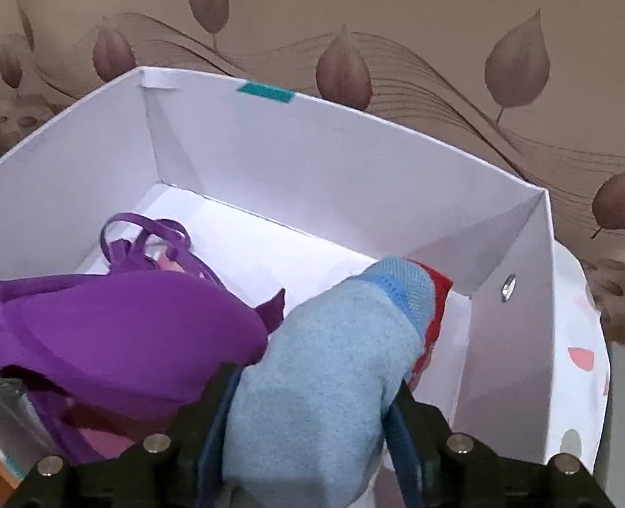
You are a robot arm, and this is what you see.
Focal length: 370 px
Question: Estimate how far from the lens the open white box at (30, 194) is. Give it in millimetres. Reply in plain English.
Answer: The open white box at (30, 194) sits about 184 millimeters away.

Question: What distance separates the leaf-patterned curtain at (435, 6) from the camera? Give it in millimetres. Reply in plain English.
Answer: The leaf-patterned curtain at (435, 6) sits about 235 millimeters away.

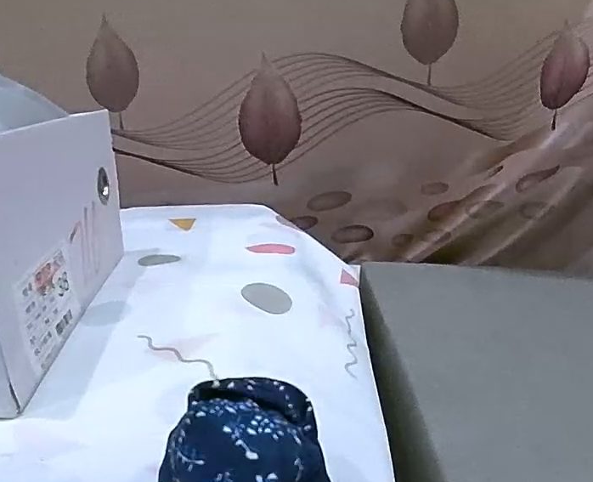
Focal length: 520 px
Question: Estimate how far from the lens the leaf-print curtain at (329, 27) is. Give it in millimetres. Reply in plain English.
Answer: The leaf-print curtain at (329, 27) sits about 443 millimeters away.

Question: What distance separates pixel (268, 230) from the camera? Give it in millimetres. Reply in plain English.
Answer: Pixel (268, 230) sits about 434 millimeters away.

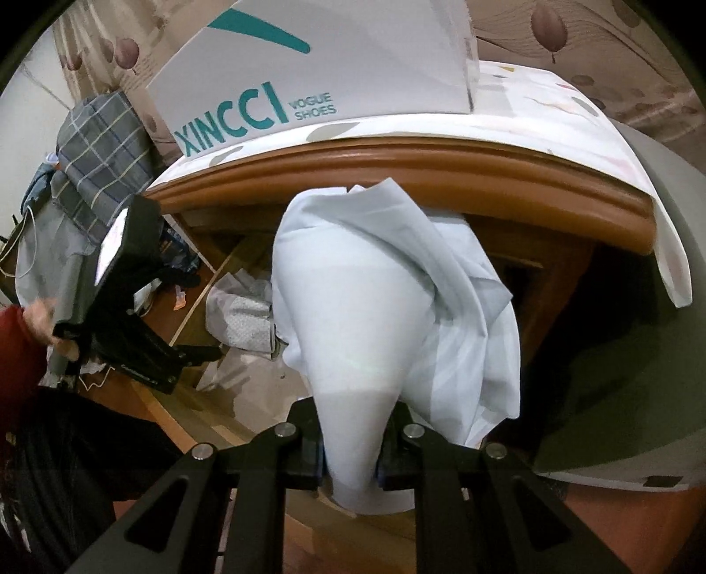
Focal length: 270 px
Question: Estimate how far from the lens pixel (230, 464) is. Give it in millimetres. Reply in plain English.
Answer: Pixel (230, 464) sits about 65 millimeters away.

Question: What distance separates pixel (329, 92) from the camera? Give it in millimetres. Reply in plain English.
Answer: Pixel (329, 92) sits about 131 millimeters away.

